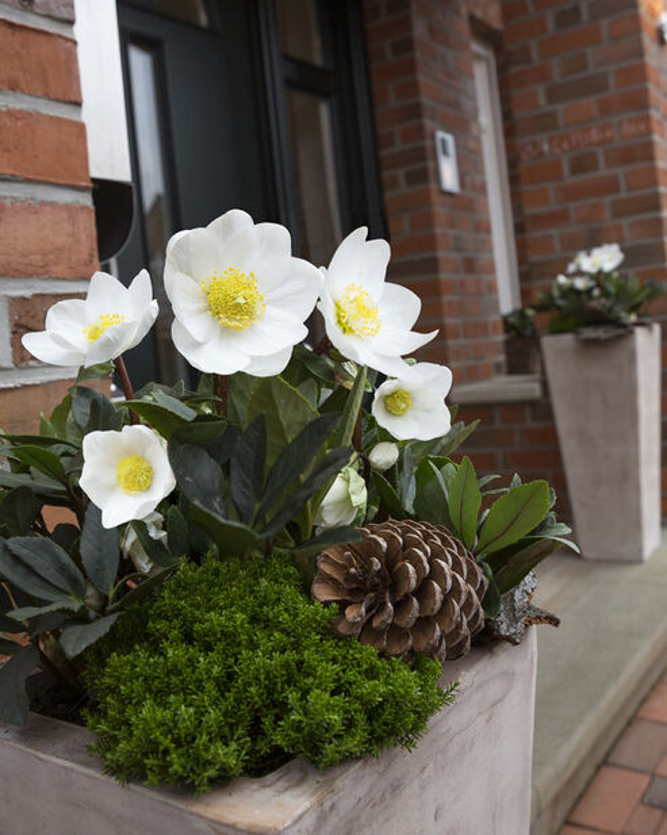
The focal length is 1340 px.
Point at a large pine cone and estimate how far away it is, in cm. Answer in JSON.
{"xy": [405, 589], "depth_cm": 93.1}
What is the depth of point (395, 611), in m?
0.937
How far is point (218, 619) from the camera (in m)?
0.915
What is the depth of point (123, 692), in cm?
90.5
